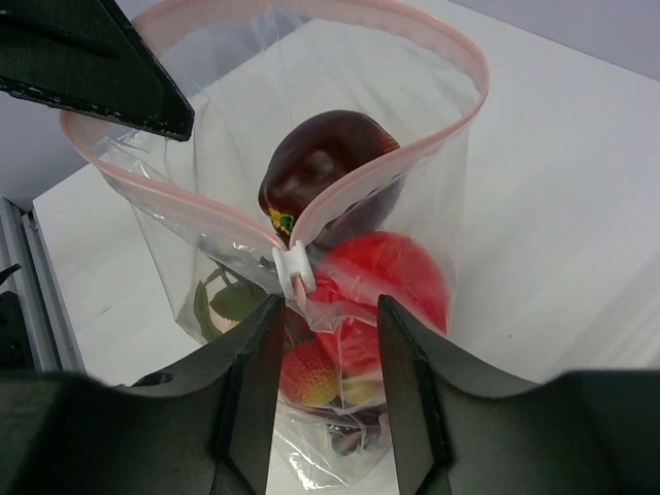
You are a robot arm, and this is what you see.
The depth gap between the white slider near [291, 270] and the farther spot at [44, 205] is 46.5 centimeters.
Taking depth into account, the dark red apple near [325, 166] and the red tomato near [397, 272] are 6.3 centimeters apart.
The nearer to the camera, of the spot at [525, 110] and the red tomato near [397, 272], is the red tomato near [397, 272].
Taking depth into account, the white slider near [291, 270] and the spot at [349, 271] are 5.5 centimeters apart.
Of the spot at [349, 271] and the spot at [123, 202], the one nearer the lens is the spot at [349, 271].
